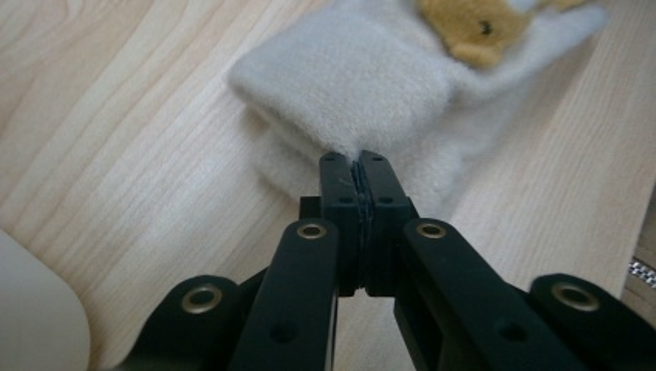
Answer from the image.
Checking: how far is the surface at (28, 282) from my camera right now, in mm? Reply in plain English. In camera coordinates, the surface at (28, 282) has a depth of 110 mm.
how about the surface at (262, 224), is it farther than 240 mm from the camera No
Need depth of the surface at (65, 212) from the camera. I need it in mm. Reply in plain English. The surface at (65, 212) is at a depth of 129 mm.
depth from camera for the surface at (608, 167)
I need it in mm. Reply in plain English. Looking through the camera, the surface at (608, 167) is about 161 mm away.
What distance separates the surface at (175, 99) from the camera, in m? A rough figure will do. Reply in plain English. The surface at (175, 99) is at a depth of 0.15 m.
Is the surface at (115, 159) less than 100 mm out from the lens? No
